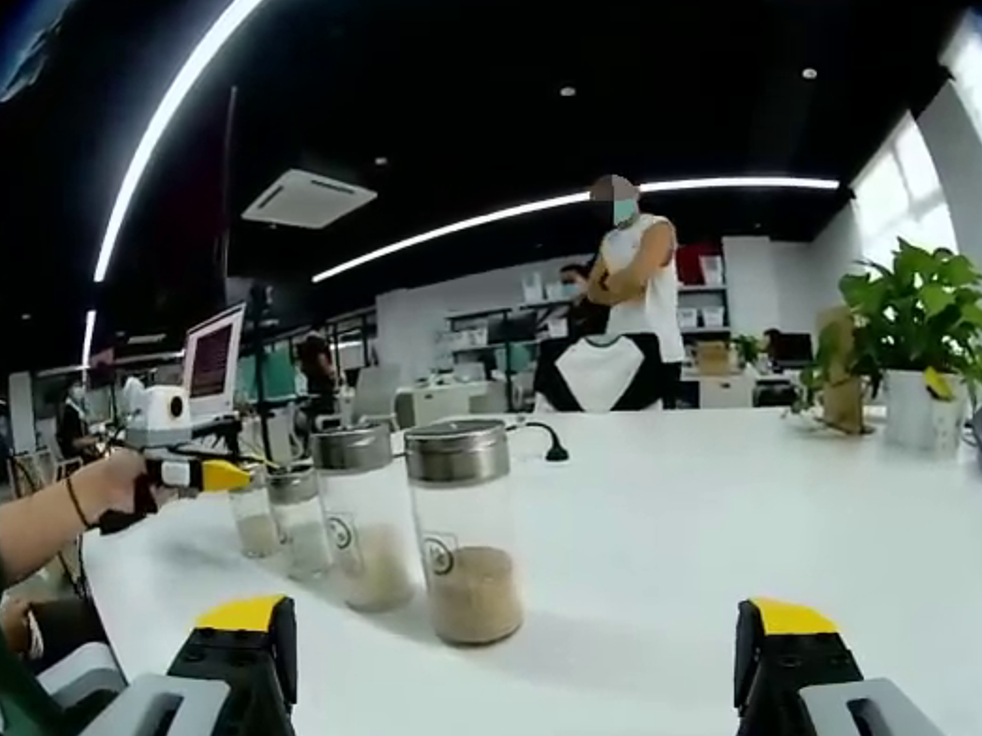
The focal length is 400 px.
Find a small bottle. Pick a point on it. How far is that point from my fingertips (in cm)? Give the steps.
Where the fingertips would meet: pixel (547, 586), depth ≈ 12.8 cm
Small bottle: pixel (459, 464), depth ≈ 18.8 cm
Ahead = object depth − fingertip depth = 18.8 − 12.8 = 6.0 cm
Right of the fingertips ≈ -3.8 cm
Down from the fingertips ≈ -3.7 cm
Total distance = √(ahead² + right² + down²) = √(6.0² + (-3.8)² + (-3.7)²) = 8.0 cm
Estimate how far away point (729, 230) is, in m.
4.253
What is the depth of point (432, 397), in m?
3.624
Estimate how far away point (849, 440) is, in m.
0.535
